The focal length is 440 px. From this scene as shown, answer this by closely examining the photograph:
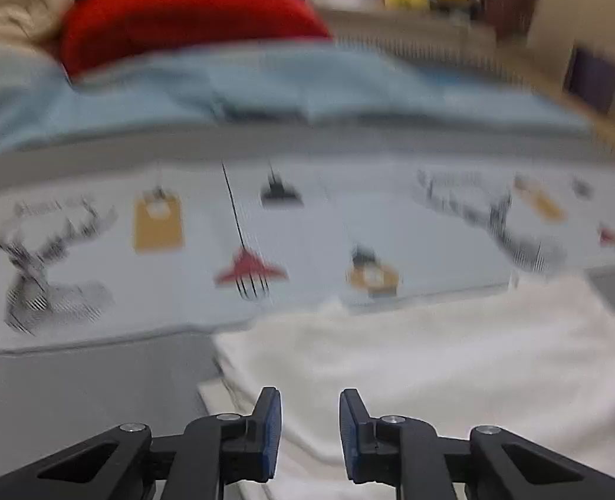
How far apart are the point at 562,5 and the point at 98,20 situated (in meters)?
1.461

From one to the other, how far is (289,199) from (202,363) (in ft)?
0.917

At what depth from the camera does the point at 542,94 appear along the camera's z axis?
3.925ft

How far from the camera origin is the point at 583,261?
0.556m

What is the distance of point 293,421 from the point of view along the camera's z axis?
1.034 feet

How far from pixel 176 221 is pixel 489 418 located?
1.335 ft

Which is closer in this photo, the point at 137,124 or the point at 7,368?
the point at 7,368

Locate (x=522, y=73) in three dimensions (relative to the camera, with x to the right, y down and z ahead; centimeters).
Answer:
(73.5, -62.8, 130.9)

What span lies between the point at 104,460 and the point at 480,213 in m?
0.626

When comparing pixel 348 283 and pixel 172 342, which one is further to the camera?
pixel 348 283

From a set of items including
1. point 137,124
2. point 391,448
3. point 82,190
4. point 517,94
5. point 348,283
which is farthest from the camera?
point 517,94

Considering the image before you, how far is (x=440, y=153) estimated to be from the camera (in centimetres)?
75.6

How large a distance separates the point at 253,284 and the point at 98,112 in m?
0.503

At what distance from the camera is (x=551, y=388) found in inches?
13.03

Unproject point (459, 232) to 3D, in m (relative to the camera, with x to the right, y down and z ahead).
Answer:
(0.205, -0.026, 0.572)

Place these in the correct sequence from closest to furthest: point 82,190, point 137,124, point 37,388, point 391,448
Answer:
1. point 391,448
2. point 37,388
3. point 82,190
4. point 137,124

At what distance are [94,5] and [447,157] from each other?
2.359ft

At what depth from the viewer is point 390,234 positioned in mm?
545

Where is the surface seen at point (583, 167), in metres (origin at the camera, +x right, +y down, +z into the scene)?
(0.615, -0.200, 0.837)

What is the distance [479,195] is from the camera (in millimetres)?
660

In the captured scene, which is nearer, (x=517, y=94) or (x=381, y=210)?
(x=381, y=210)

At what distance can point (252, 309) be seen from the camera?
42.5cm

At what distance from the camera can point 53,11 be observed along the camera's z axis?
65.5 cm
